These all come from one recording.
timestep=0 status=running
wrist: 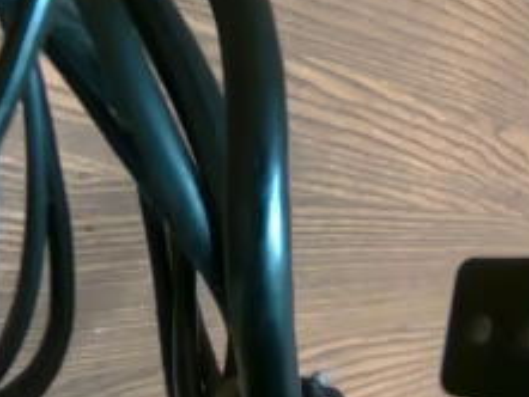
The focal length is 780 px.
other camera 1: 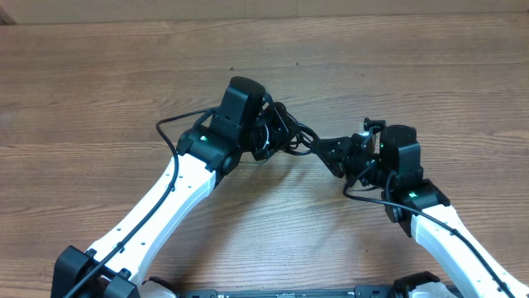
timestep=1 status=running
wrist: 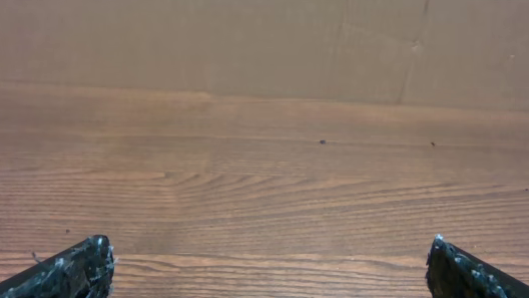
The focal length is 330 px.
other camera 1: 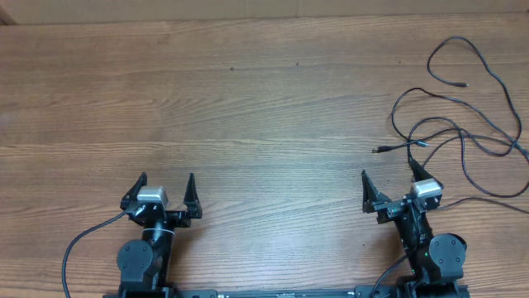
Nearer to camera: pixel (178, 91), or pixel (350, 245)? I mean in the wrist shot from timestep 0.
Pixel (178, 91).
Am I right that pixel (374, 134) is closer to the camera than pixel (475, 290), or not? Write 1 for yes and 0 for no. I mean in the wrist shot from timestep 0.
0
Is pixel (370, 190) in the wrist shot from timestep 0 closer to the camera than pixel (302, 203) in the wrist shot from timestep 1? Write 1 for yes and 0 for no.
0
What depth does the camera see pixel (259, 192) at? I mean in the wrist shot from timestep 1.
Approximately 37.8cm.
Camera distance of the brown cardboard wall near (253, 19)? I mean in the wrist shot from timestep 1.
Approximately 55.5cm.
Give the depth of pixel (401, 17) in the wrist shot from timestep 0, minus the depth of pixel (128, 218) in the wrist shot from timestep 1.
12.5cm.
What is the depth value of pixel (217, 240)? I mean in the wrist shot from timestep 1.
Approximately 31.6cm.
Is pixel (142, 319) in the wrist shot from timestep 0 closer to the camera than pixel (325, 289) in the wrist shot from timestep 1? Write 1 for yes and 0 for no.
0
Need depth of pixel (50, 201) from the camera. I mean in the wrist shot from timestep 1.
Approximately 34.7cm.
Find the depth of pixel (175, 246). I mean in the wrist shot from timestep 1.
Approximately 30.6cm.
